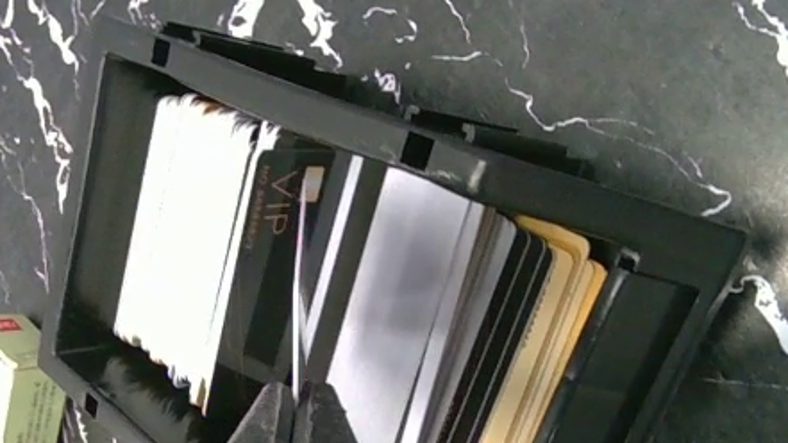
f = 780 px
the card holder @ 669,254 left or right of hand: right
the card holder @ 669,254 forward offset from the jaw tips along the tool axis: 3.1 cm
